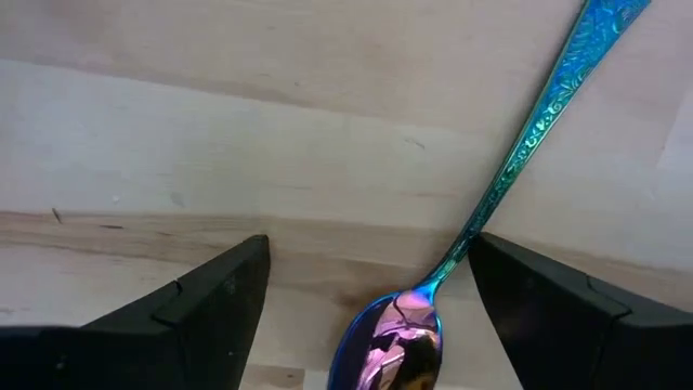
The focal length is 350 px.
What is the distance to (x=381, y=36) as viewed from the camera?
10.5 cm

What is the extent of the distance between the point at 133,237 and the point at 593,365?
13.0cm

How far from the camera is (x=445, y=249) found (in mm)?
122

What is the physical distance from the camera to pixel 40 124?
0.108 metres

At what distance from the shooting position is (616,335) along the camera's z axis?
61 millimetres

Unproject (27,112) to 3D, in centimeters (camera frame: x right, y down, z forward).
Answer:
(-9.7, -2.4, 10.7)

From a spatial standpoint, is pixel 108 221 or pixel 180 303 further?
pixel 108 221

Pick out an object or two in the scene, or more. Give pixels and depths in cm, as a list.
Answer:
- iridescent spoon [475, 226]: 11.7 cm
- table [217, 129]: 11.0 cm

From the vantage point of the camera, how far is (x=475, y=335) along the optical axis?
13.0 centimetres

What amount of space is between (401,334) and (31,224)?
0.127 m

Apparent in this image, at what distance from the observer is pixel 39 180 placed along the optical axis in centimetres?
11.2

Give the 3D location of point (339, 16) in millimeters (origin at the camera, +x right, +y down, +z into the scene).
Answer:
(-2, -51, 103)

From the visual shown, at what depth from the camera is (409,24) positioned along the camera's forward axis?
10.4 cm

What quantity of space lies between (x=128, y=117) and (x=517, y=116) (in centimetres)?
12.2

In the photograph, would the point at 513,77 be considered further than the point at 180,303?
Yes

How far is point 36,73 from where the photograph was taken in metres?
0.104

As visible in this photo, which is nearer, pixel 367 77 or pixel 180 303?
pixel 180 303

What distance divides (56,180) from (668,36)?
0.196 meters
